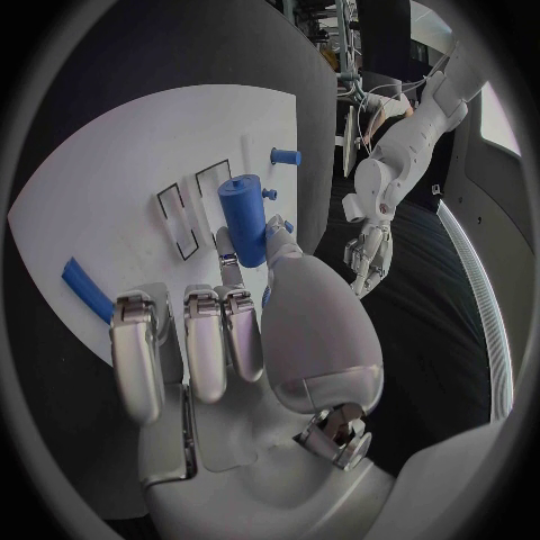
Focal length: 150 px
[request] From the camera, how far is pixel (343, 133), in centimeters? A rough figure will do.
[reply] 133 centimeters.
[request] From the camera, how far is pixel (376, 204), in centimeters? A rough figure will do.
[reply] 24 centimeters.
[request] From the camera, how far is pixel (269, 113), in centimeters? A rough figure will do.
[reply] 19 centimeters.
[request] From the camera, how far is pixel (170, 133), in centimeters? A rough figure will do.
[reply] 10 centimeters.
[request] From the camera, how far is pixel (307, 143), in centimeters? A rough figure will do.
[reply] 32 centimeters.
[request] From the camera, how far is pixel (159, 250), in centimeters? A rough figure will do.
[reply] 12 centimeters.
